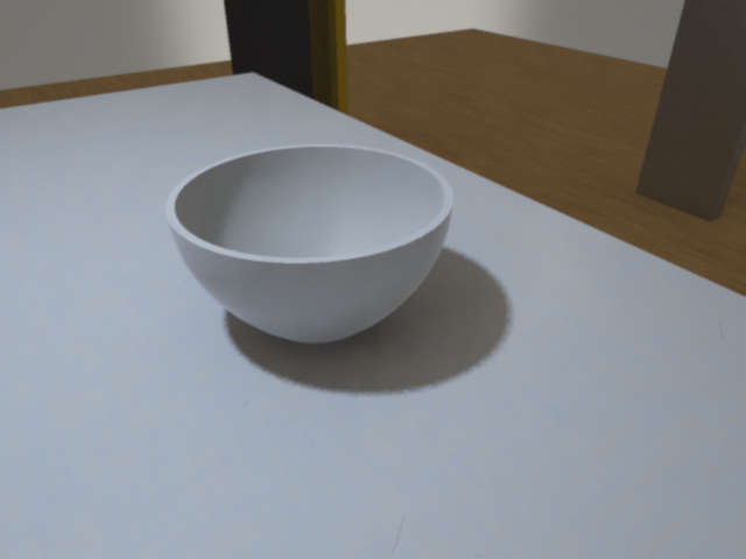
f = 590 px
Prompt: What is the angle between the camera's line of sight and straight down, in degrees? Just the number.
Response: 58

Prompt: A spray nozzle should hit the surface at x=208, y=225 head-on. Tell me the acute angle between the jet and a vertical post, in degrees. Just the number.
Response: 70

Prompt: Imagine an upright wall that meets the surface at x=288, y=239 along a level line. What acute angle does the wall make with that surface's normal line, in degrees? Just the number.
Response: 51

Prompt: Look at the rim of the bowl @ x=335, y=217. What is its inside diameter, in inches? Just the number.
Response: 5.7

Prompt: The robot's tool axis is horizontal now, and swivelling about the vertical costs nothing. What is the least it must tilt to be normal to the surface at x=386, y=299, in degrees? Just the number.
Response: 24

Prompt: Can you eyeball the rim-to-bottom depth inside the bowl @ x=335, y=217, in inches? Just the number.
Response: 2.9

